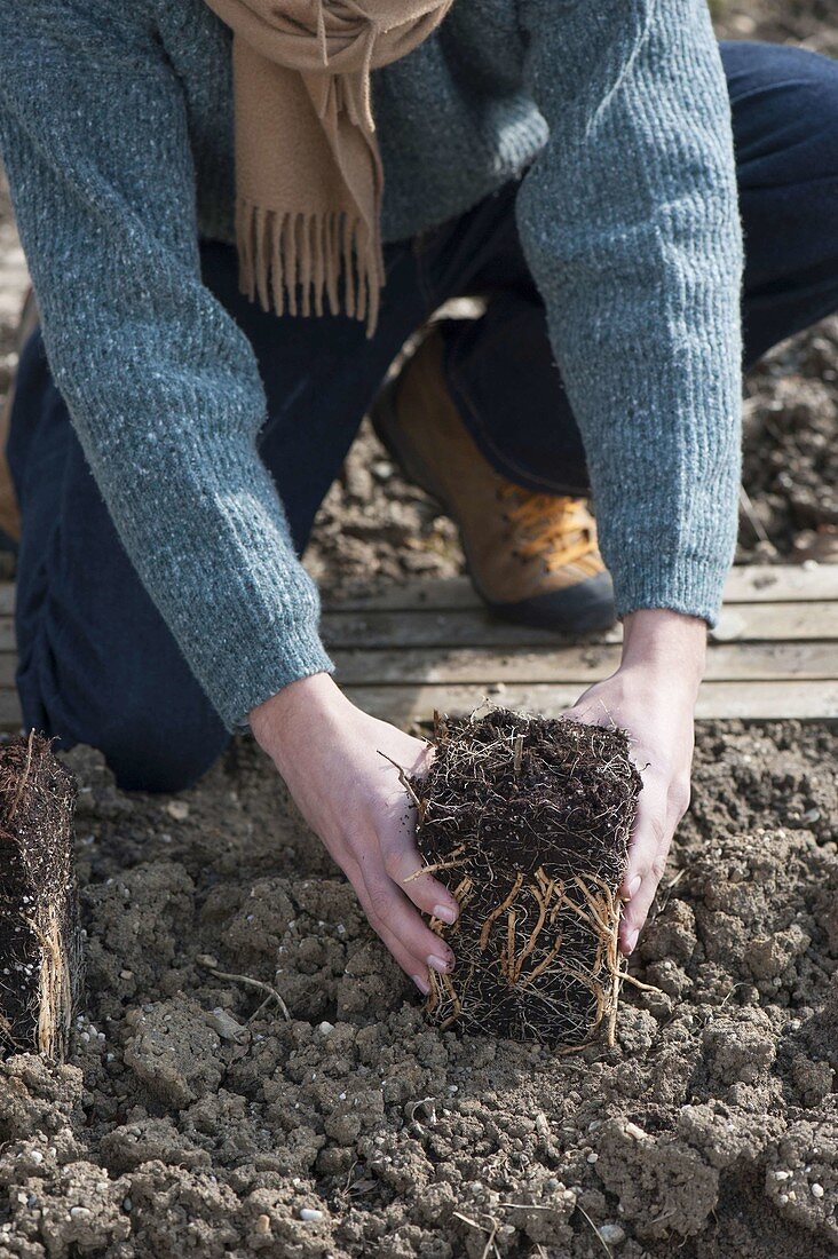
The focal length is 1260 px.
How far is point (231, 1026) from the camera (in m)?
1.479
